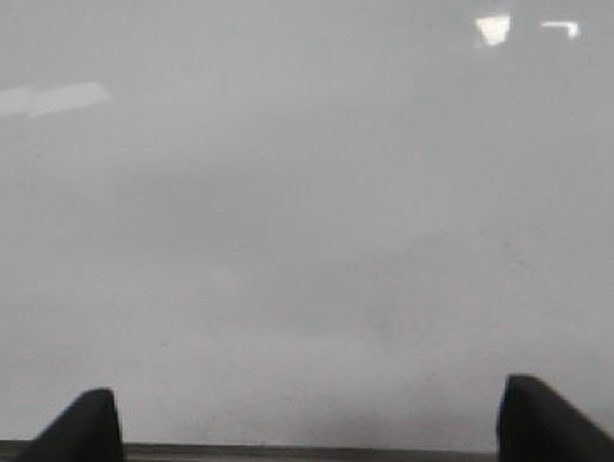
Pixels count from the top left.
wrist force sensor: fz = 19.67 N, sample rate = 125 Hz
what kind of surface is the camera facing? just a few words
a smooth, shiny whitish board
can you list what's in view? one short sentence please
there's a glossy whitish board with some light reflections on it, and two dark gripper fingertips.
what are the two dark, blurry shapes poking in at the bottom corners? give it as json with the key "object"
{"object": "gripper fingers"}
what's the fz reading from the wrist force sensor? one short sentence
the fz reading is 19.67 N.
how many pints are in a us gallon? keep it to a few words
8 pints
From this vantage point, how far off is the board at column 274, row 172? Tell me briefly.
0.198 metres, roughly.
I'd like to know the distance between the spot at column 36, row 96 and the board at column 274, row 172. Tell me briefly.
Close to 0.067 metres.
